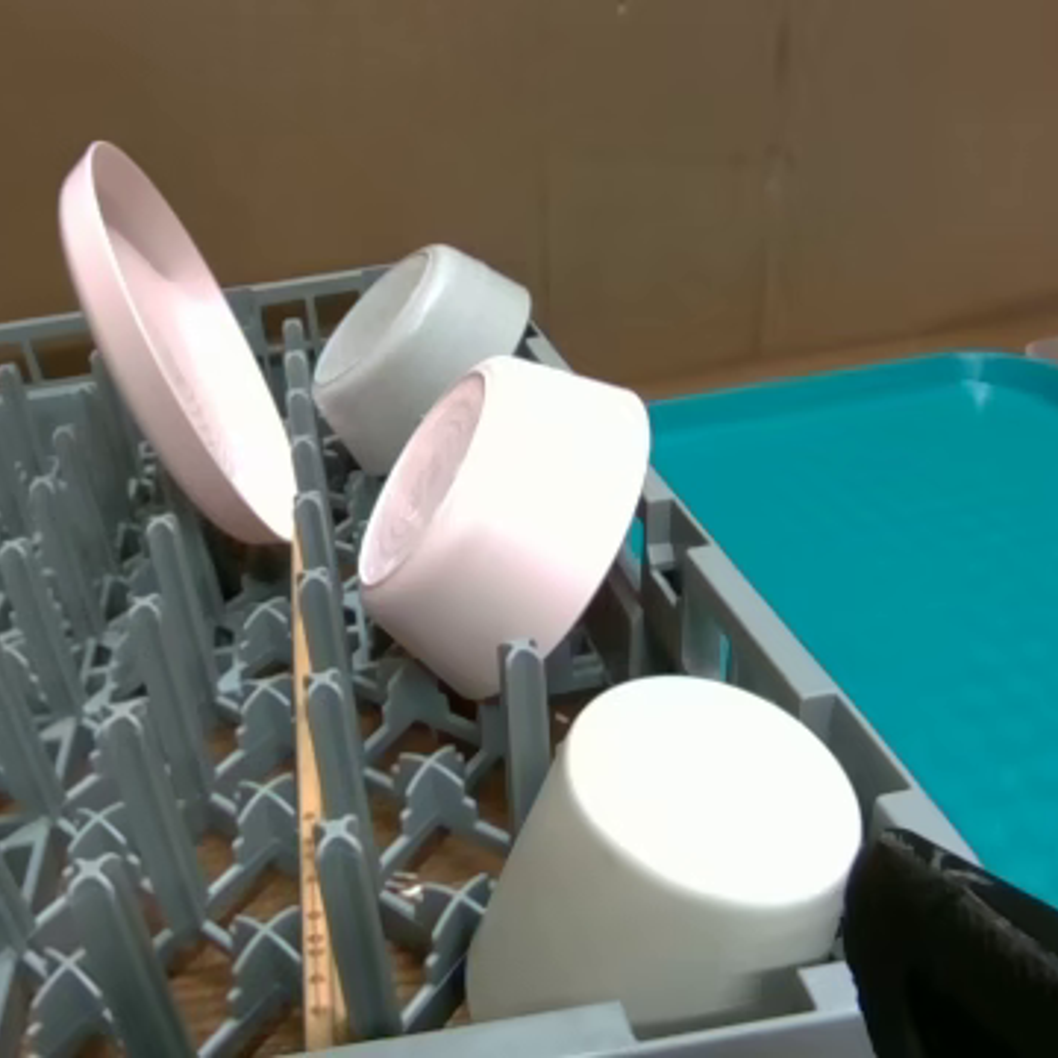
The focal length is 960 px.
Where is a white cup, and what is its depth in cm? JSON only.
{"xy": [439, 318], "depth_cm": 41.6}
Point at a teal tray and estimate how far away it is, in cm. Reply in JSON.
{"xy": [1035, 562], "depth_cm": 39.9}
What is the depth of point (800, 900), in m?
0.157
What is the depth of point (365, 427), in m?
0.435
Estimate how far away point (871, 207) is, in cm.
60.0
